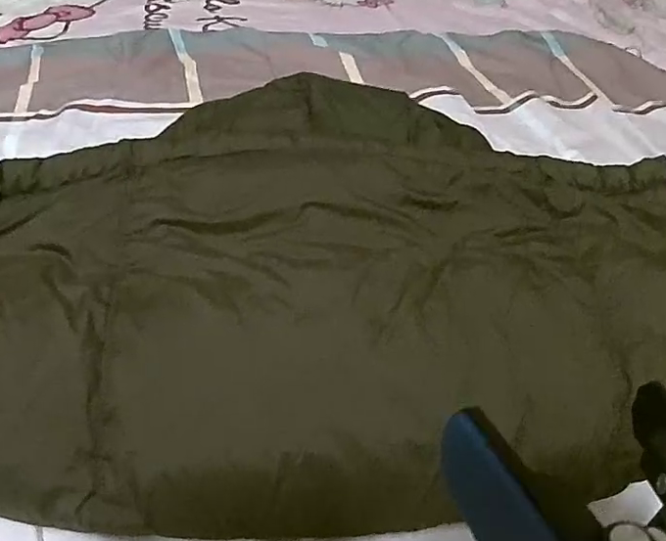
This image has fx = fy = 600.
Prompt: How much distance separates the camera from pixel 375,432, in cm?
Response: about 28.7 centimetres

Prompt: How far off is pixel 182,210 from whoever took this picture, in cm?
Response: about 33.6 centimetres

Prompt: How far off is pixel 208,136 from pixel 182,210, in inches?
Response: about 2.3 inches

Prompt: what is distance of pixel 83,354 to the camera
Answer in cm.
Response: about 28.1 centimetres

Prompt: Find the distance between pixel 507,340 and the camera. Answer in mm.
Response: about 323 millimetres

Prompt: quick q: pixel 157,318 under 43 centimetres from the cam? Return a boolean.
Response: true

